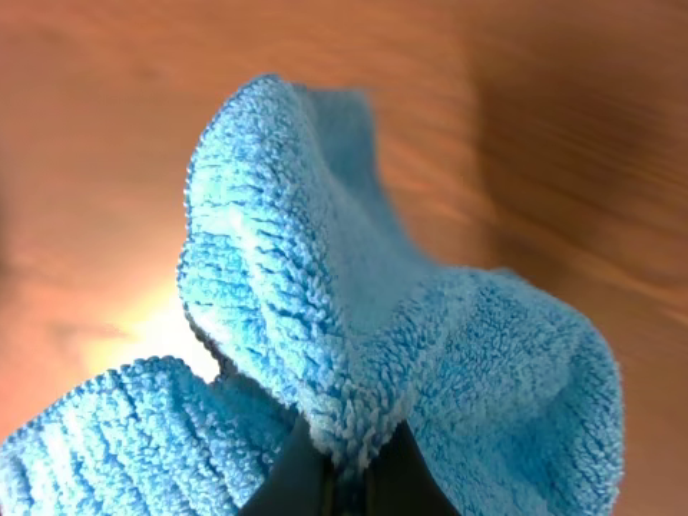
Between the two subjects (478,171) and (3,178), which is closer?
(478,171)

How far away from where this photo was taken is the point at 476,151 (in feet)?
1.085

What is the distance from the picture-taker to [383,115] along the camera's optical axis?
1.113 ft

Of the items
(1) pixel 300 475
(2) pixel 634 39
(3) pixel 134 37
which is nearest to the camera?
(1) pixel 300 475

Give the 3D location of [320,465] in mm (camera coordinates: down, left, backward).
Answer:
(30, 3, -67)

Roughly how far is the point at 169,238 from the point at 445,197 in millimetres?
214

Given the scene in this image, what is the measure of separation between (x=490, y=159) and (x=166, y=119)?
0.248 m

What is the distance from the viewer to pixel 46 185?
379 millimetres

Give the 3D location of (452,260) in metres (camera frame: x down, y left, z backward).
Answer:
(0.002, -0.079, -0.336)

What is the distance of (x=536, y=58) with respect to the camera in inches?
12.71

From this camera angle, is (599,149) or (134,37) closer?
(599,149)

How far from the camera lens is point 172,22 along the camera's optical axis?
35.9 cm

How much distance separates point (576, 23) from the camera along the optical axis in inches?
12.53

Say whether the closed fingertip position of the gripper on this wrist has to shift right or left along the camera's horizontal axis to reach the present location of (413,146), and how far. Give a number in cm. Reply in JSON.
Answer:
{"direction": "right", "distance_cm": 5.0}

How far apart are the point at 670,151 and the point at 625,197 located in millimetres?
42

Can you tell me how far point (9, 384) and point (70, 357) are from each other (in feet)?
0.207

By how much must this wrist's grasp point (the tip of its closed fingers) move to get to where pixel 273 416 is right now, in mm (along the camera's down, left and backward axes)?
(-1, 16, -2)

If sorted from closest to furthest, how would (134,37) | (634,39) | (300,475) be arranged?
1. (300,475)
2. (634,39)
3. (134,37)

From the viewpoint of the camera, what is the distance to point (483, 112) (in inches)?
12.96

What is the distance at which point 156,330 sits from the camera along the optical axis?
37.0 cm

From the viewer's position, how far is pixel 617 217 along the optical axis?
319 mm

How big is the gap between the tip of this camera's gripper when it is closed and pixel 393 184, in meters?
0.262

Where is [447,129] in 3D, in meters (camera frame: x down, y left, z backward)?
(-0.092, -0.075, -0.333)

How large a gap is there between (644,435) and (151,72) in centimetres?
45.3

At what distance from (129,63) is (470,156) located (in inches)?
10.79

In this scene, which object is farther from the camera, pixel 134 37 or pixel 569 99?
pixel 134 37

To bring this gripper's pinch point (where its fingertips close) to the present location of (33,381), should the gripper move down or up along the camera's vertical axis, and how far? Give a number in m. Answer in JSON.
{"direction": "down", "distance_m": 0.069}
